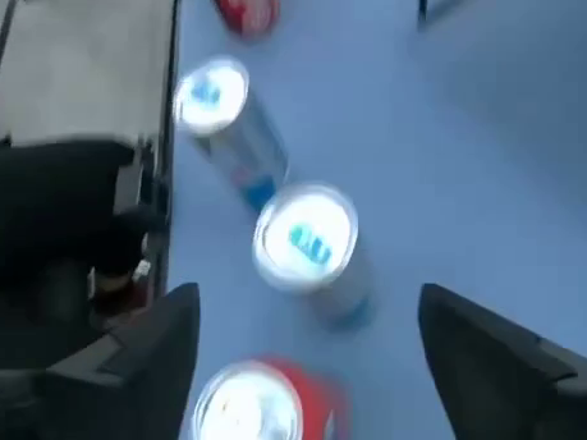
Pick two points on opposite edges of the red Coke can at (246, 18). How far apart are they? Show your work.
True size ~ 5.8 cm
Endpoints: (224, 18), (276, 18)
Size in the image = 276 - 224 = 52 px
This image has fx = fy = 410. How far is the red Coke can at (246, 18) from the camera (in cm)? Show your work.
Depth = focal length * true size / size in the image = 410 * 5.8 / 52 = 45.7 cm
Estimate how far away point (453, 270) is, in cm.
30.5
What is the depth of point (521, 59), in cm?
35.1
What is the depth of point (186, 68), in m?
0.479
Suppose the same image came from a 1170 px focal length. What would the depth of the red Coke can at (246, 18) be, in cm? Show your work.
Depth = focal length * true size / size in the image = 1170 * 5.8 / 52 = 130.5 cm
